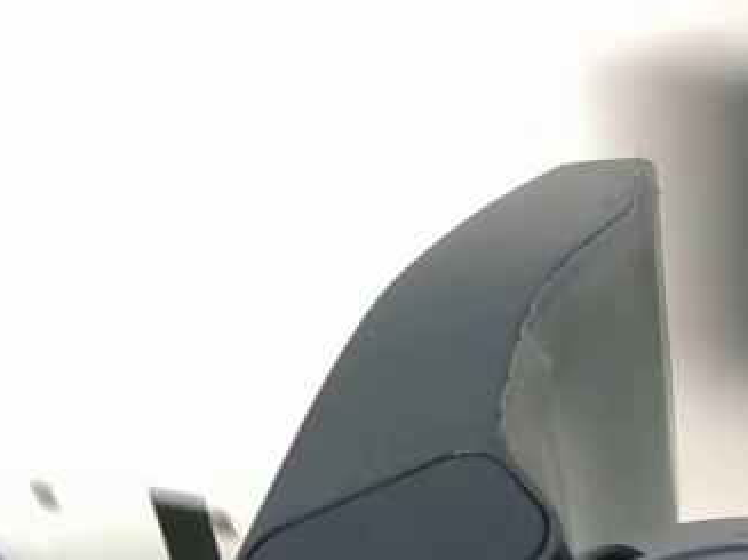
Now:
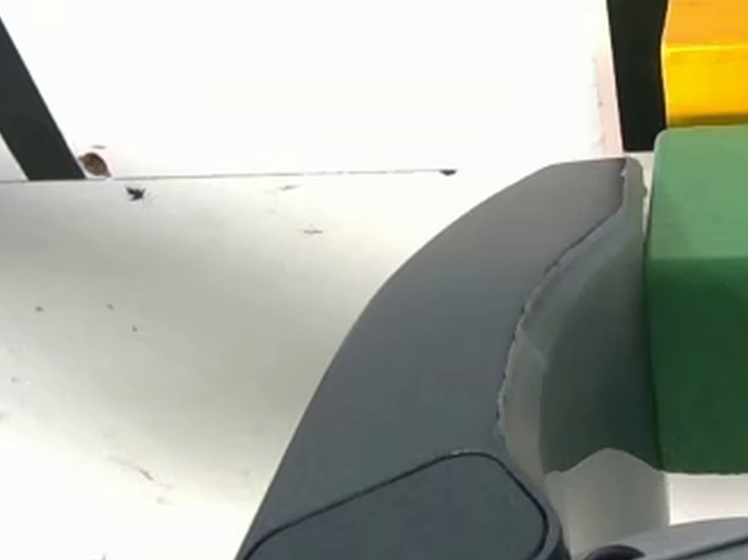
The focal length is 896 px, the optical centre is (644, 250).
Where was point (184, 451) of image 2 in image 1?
out of view
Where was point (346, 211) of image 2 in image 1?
out of view
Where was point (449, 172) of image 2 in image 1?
out of view
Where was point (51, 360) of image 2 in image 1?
out of view
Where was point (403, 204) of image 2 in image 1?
out of view
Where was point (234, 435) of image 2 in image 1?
out of view
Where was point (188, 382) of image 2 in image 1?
out of view
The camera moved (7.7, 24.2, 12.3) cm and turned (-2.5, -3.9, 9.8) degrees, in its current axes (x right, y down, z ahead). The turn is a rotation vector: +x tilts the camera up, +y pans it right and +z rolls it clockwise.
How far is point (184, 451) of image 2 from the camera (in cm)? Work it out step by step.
In image 1: out of view, so can't triangulate
Depth by eye ≈ 34.9 cm
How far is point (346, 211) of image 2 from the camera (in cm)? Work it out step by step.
In image 1: out of view, so can't triangulate
Depth by eye ≈ 27.4 cm
